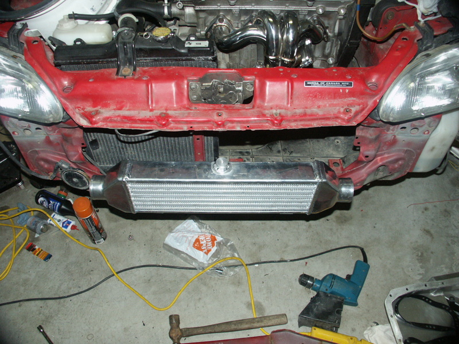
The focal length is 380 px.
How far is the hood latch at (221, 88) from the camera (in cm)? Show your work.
Opposite edges: (188, 88), (254, 88)
Physical size ≈ 14.9 cm
Apparent size = 254 - 188 = 66 px
Depth = focal length * physical size / apparent size = 380 * 14.9 / 66 = 85.8 cm
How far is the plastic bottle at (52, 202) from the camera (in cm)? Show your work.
Opposite edges: (34, 196), (75, 215)
Physical size ≈ 16.5 cm
Apparent size = sqrt((75 - 34)^2 + (215 - 196)^2) = 45 px
Depth = focal length * physical size / apparent size = 380 * 16.5 / 45 = 139.3 cm
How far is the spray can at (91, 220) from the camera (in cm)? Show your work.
Opposite edges: (77, 198), (101, 243)
Physical size ≈ 17.5 cm
Apparent size = sqrt((101 - 77)^2 + (243 - 198)^2) = 51 px
Depth = focal length * physical size / apparent size = 380 * 17.5 / 51 = 130.4 cm
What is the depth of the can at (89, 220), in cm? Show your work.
Opposite edges: (78, 198), (100, 243)
Physical size ≈ 17.5 cm
Apparent size = sqrt((100 - 78)^2 + (243 - 198)^2) = 50 px
Depth = focal length * physical size / apparent size = 380 * 17.5 / 50 = 133.0 cm
